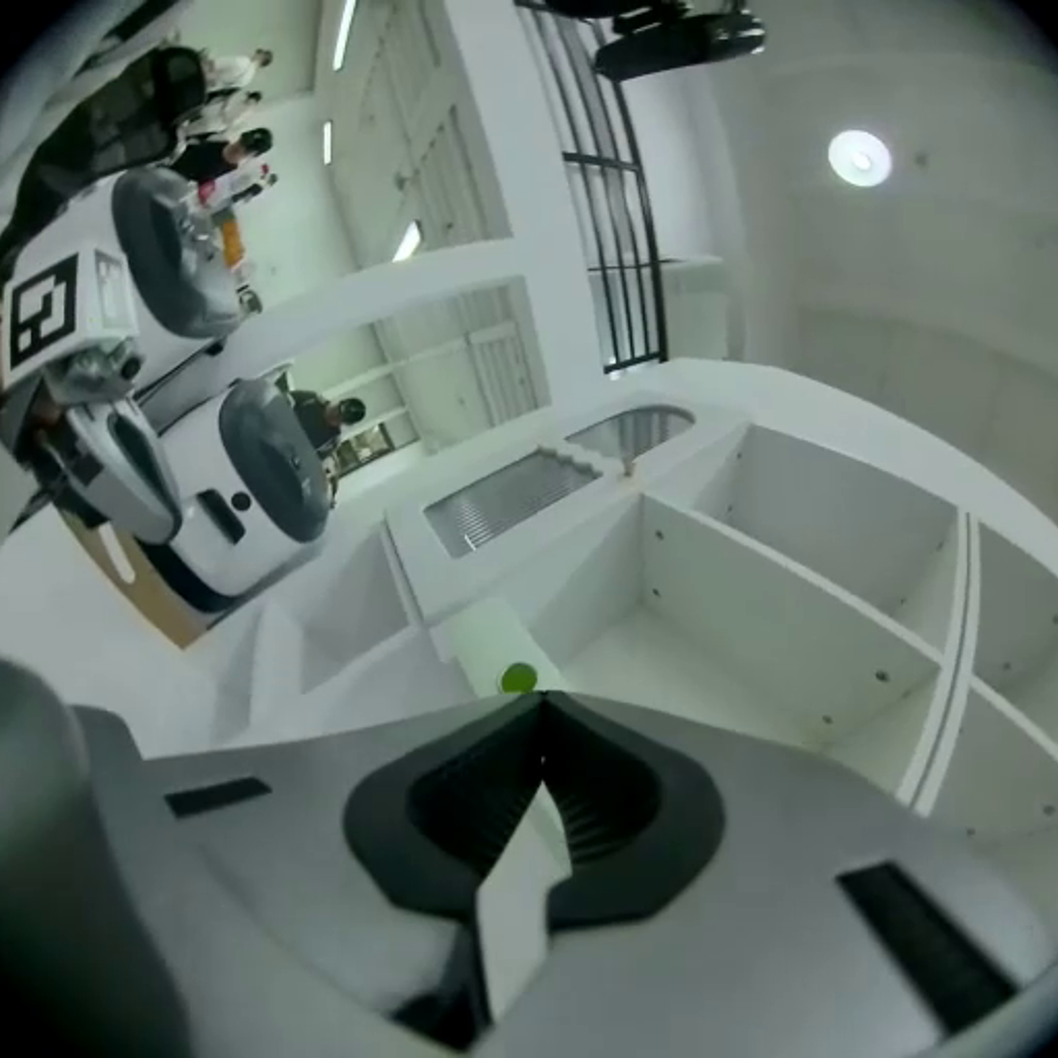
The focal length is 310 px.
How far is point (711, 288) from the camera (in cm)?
284.4
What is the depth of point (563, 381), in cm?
187.7
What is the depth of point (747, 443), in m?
0.526
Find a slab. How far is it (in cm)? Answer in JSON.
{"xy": [480, 643], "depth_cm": 23.6}
